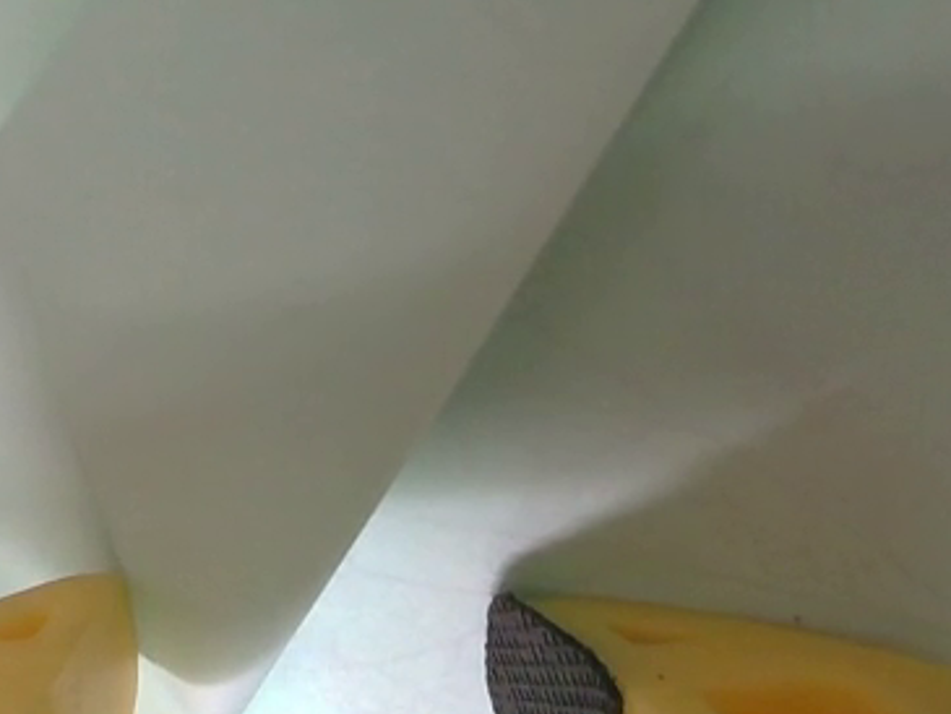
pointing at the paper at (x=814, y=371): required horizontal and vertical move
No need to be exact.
Aligning the claw with the paper at (x=814, y=371) in the end effector's frame takes 0.03m to the right and 0.03m up.

